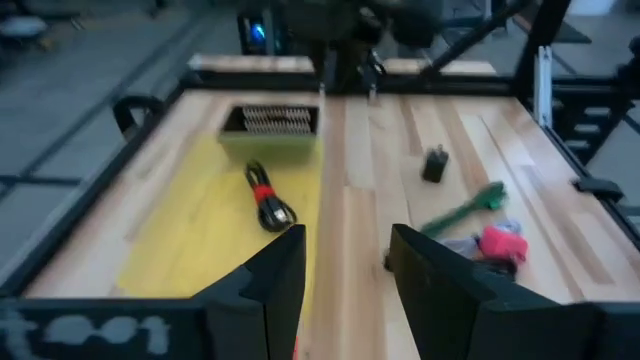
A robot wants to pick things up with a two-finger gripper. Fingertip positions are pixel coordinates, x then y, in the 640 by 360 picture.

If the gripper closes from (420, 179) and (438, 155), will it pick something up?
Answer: Yes

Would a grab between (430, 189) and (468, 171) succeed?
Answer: No

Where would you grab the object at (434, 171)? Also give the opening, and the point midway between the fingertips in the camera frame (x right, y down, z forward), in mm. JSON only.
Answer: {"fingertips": [[417, 163], [451, 173]], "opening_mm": 51, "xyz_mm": [170, -22, 491]}

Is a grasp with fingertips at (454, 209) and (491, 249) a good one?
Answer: No

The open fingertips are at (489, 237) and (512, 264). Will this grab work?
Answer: No

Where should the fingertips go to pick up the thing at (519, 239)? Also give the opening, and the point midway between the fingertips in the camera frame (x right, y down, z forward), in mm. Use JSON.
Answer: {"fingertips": [[460, 234], [529, 272]], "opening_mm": 83, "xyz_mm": [204, 82, 384]}

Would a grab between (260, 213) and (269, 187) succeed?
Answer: No

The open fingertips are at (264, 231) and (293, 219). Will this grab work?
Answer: No

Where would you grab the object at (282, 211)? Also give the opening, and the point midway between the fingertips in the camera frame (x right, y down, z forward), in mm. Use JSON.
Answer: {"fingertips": [[248, 207], [281, 192]], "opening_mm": 52, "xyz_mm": [-80, 23, 458]}

